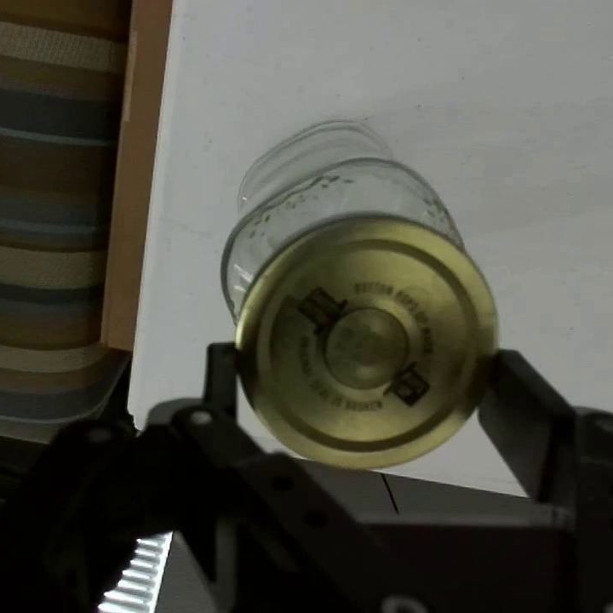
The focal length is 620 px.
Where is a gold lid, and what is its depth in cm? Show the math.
Location: (365, 339)
Opposite edges: (237, 341), (495, 341)
Apparent size = 495 - 237 = 258 px
Real size ~ 6.6 cm
Distance from the camera = focal length * real size / apparent size = 620 * 6.6 / 258 = 15.9 cm
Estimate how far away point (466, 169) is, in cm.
32.6
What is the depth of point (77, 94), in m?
0.369
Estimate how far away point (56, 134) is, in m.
0.375
